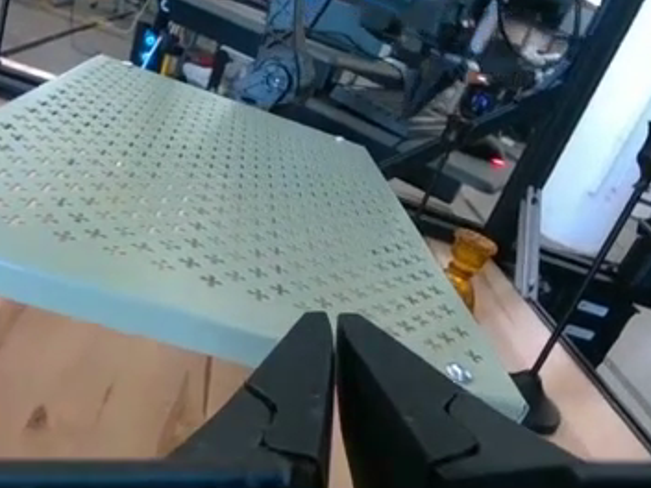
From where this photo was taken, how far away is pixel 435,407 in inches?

2.8

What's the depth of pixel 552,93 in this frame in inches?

29.8

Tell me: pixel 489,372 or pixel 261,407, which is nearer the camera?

pixel 261,407

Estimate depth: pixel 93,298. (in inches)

6.5

